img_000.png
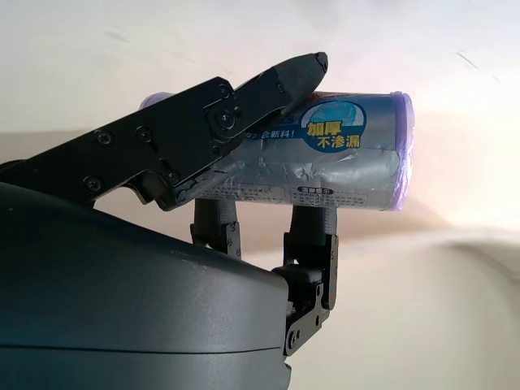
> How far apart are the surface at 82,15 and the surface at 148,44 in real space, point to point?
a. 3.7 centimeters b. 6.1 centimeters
b.
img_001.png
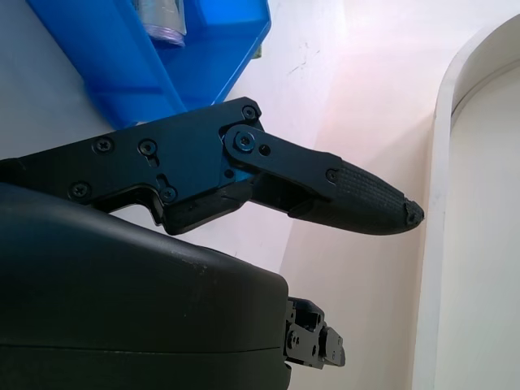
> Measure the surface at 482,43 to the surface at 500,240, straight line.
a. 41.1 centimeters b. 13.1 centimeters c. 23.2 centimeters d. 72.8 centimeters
c.
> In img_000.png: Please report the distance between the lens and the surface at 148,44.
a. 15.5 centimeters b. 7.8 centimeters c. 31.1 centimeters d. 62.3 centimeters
c.
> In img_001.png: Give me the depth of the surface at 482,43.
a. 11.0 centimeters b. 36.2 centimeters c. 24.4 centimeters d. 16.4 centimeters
b.
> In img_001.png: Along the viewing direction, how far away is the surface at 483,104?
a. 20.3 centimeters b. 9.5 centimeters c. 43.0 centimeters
c.
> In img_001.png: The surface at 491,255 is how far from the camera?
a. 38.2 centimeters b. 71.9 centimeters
a.
